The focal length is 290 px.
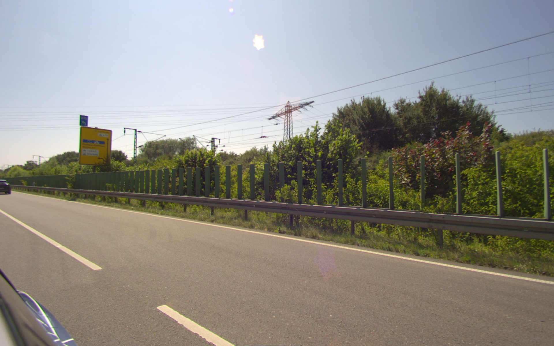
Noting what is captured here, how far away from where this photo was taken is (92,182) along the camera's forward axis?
20.9 m

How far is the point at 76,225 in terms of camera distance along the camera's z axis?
9.26 m

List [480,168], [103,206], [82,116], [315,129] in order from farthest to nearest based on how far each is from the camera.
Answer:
[82,116] > [103,206] > [315,129] > [480,168]

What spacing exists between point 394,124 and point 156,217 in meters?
35.5

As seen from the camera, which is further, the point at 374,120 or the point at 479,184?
the point at 374,120

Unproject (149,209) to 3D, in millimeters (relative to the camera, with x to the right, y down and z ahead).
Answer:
(-5710, 1677, 13278)

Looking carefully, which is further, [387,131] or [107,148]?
[387,131]

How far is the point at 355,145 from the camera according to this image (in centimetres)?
1221

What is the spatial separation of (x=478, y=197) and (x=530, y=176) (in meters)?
1.23

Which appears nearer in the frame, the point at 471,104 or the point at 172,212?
the point at 172,212

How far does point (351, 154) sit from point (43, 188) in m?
32.5

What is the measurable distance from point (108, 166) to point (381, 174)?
934 inches

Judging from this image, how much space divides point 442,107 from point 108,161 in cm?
3646

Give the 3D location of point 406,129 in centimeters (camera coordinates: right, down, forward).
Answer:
(1804, -555, 3894)

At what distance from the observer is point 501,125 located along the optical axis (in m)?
32.6

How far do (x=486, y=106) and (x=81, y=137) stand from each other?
4361cm

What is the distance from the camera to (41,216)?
11.8 meters

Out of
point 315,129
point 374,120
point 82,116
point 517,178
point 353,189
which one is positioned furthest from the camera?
point 374,120

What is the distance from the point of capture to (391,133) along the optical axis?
39.5m

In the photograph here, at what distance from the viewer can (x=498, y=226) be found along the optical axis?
5120 mm

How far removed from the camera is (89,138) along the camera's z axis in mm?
24955

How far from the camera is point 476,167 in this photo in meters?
8.21

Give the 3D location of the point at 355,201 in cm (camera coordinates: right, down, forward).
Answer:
(288, 99, 1004)
